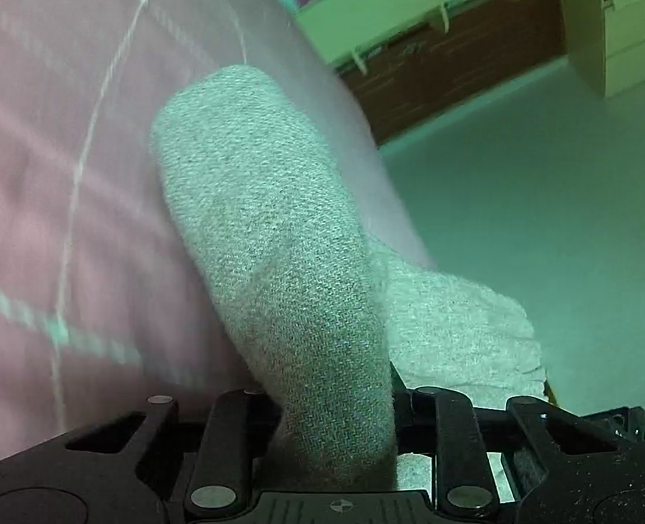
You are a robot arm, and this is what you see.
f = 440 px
distance pixel 629,212 and pixel 565,11
In metres, please. Around 1.38 metres
distance pixel 306,41 and pixel 528,219
In metres, please. Around 1.87 metres
distance pixel 471,148 and pixel 453,70
In metres, please. Around 0.55 metres
the depth at pixel 181,516? In metres, please. Around 0.06 metres
What's the range from the camera to pixel 306,41? In metres, please. Around 1.15 metres
depth of pixel 629,212
In metres, please. Around 2.16 metres
If I'm looking through this camera, how far away is pixel 528,219? In metres, please. Around 2.45 metres
Estimate the camera's range to pixel 471,148. In metres, please. Around 2.81 metres
